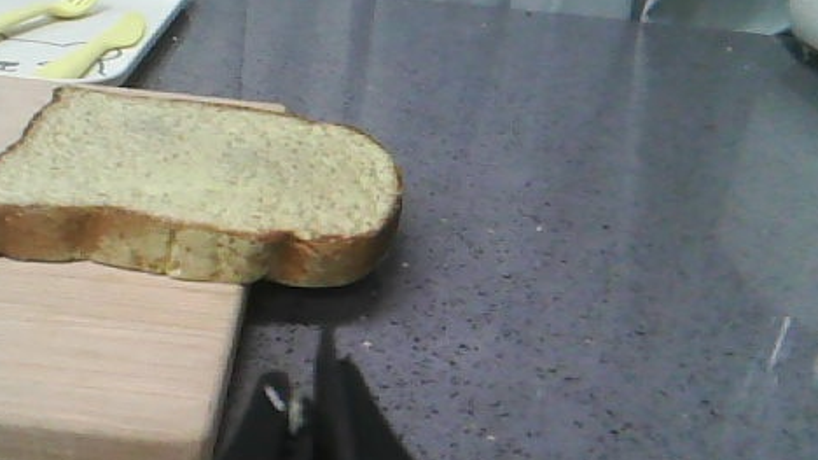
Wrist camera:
Operator: Determine whether the bread at (186, 188) is within 12 centimetres of the end-effector fingertips. Answer yes or no.
Robot: No
